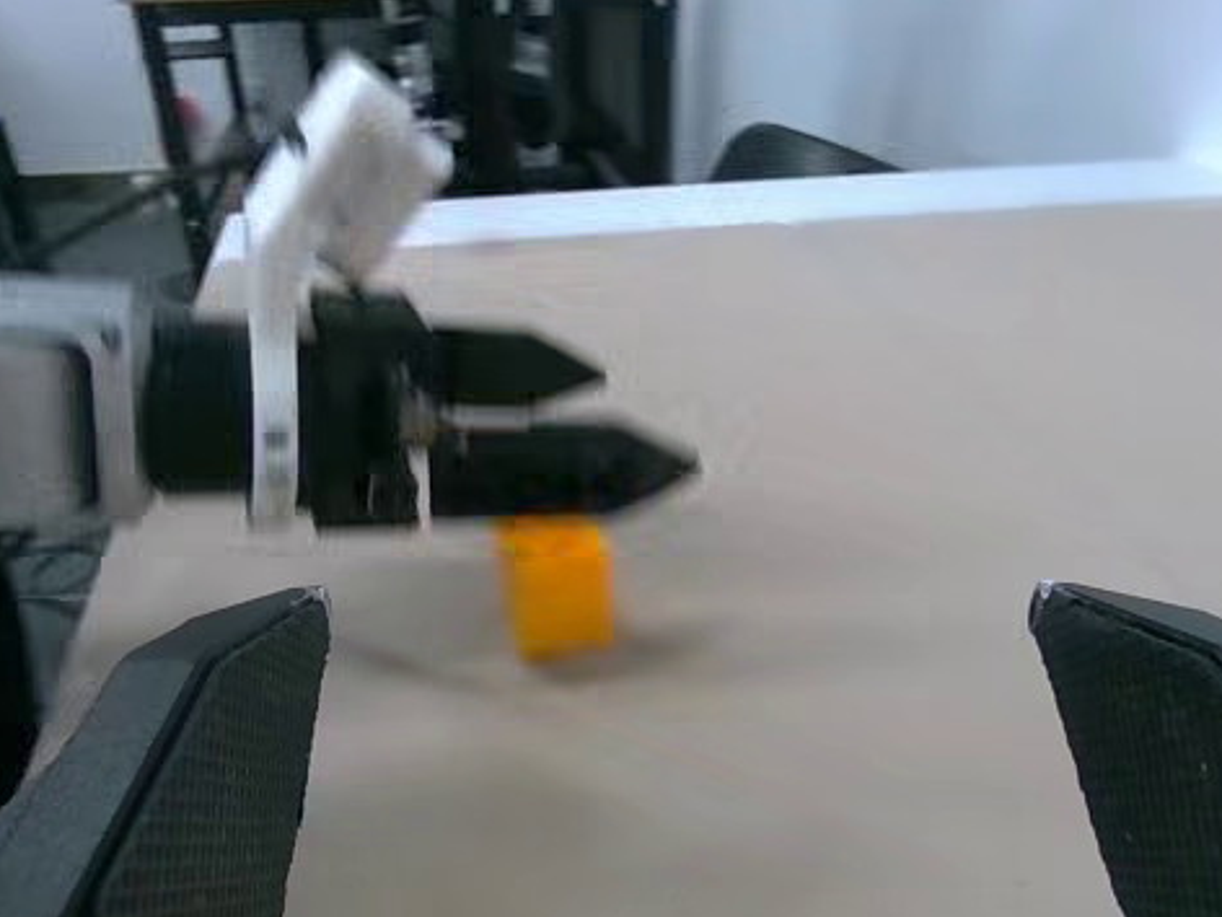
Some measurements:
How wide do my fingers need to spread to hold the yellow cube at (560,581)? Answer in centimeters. 3.2 cm
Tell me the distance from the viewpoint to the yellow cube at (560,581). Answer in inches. The depth is 12.1 in.
